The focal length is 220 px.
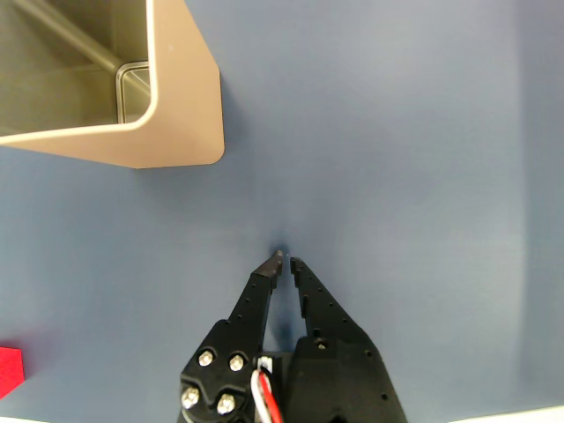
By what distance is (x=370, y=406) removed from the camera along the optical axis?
63mm

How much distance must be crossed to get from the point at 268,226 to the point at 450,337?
0.14 metres

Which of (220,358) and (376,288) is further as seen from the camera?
(376,288)

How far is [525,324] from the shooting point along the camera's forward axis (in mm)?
145

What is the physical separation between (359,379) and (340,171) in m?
0.11

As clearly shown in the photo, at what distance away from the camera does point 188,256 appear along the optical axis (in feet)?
0.51

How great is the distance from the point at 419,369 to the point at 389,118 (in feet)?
0.57

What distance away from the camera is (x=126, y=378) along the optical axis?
159 mm

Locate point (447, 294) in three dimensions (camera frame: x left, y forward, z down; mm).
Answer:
(-116, 147, 57)

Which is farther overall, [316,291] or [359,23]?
[359,23]

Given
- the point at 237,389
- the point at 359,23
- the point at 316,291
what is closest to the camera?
the point at 237,389

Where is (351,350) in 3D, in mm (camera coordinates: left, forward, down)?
(-27, 77, 50)

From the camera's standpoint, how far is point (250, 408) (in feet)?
0.22

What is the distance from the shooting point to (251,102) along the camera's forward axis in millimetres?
150

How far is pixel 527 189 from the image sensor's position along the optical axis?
14.2 cm

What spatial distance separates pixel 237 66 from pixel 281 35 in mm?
36

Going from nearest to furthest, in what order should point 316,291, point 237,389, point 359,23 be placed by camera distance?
point 237,389, point 316,291, point 359,23

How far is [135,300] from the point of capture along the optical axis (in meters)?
0.16

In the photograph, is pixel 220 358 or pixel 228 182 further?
pixel 228 182

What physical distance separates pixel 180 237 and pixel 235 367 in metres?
0.10

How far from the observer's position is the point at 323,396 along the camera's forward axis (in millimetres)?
65

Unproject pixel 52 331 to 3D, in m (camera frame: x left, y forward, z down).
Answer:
(0.168, 0.160, 0.091)

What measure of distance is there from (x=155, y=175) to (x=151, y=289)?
82 millimetres
